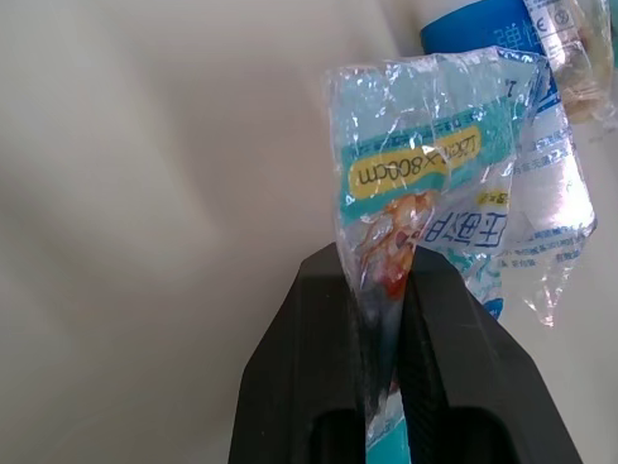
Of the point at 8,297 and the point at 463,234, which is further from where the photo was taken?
the point at 463,234

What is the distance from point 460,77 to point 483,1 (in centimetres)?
6.8

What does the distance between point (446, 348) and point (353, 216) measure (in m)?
0.022

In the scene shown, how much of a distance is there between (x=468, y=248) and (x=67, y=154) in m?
0.073

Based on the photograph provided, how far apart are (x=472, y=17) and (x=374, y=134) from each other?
8.6cm

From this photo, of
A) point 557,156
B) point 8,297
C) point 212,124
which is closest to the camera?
point 8,297

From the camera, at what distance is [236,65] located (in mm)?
92

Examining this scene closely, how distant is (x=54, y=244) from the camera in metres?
0.068

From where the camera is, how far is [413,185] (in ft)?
0.248

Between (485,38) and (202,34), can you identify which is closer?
(202,34)

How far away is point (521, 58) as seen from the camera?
0.093 metres

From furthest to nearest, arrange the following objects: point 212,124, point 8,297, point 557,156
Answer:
point 557,156
point 212,124
point 8,297

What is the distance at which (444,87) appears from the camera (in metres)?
0.079

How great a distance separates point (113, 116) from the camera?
7.5 centimetres

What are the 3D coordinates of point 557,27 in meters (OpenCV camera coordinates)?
(0.076, -0.063, 0.147)

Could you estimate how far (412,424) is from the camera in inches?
2.77

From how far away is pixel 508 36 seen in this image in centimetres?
13.4

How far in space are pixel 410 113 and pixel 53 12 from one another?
54 mm

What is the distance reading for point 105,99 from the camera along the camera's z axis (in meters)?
0.075

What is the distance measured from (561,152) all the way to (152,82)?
0.343 feet

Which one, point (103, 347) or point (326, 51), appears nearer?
point (103, 347)

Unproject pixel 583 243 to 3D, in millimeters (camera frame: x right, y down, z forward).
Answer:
(75, 3, 134)

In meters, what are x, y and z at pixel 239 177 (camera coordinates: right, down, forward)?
(-0.012, -0.010, 0.089)
